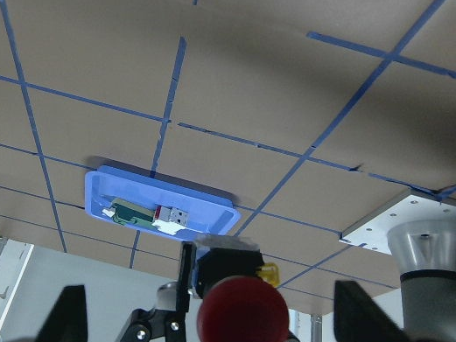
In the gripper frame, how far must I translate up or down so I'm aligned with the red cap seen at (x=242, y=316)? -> The vertical component of the red cap seen at (x=242, y=316)'s offset from the gripper axis, in the wrist image, is 0.023 m down.
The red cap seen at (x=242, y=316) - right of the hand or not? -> yes
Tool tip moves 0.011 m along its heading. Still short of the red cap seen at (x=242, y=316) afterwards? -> yes
